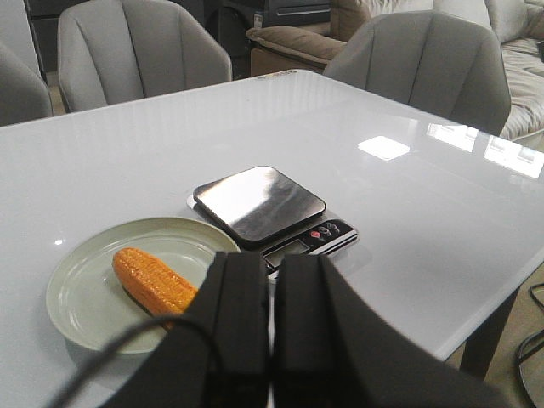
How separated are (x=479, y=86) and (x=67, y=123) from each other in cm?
96.8

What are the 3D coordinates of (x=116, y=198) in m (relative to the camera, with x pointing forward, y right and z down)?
(0.608, -0.228, 0.019)

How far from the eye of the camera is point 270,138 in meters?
0.804

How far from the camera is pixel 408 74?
118.5cm

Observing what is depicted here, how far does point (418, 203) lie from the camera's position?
2.065 ft

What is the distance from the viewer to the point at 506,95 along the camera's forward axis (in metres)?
1.030

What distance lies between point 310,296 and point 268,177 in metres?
0.512

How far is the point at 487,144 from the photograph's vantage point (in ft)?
2.709

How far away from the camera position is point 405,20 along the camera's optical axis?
3.792ft

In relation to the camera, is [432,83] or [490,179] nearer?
[490,179]

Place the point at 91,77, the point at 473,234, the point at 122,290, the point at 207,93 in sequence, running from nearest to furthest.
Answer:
the point at 122,290 < the point at 473,234 < the point at 207,93 < the point at 91,77

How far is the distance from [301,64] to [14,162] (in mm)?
1349

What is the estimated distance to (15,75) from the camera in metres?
0.962

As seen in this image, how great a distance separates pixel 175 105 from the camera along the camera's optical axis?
0.929 meters

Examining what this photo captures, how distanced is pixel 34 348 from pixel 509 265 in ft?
1.744

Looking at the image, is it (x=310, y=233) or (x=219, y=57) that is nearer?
(x=310, y=233)

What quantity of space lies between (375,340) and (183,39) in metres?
1.288

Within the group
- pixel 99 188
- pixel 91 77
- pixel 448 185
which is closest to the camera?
pixel 99 188

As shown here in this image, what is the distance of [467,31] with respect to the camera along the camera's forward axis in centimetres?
108.8

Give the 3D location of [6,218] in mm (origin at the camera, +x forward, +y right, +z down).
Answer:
(559, -354, 44)

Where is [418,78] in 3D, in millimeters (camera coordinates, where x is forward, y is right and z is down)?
(1189, 414, -302)

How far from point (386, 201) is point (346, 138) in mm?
222

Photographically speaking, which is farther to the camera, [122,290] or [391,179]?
[391,179]
